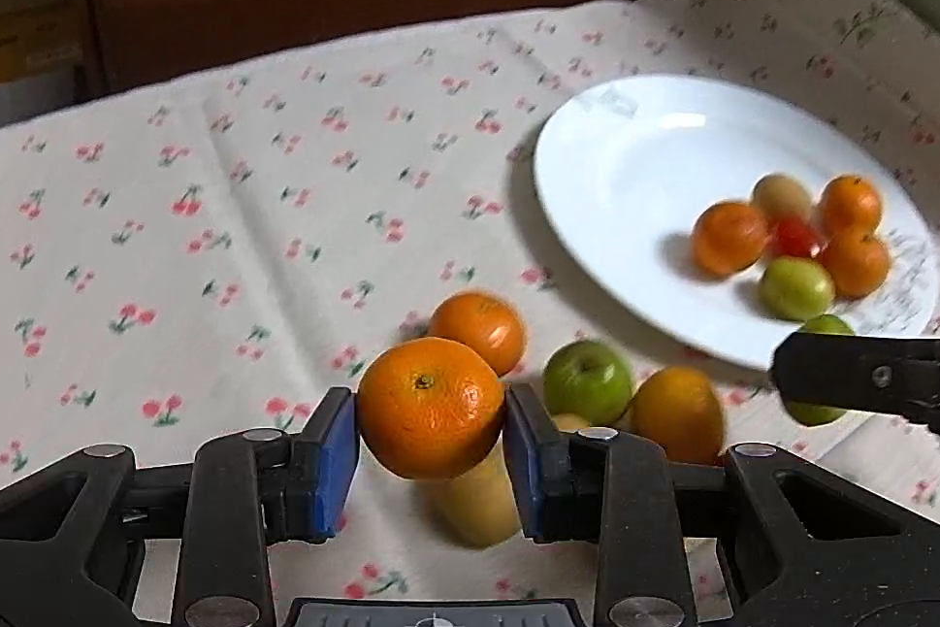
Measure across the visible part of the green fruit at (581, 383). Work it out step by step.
Actual span ≈ 3.0 cm
Edges: (542, 385), (635, 381)
Apparent span = sqrt((635 - 542)^2 + (385 - 381)^2) = 93 px
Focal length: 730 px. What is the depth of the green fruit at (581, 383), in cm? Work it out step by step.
Depth = focal length * actual span / apparent span = 730 * 3.0 / 93 = 23.5 cm
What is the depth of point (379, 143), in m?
0.343
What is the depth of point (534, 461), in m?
0.109
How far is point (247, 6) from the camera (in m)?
0.421
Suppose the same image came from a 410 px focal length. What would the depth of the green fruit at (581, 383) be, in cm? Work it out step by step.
Depth = focal length * actual span / apparent span = 410 * 3.0 / 93 = 13.2 cm
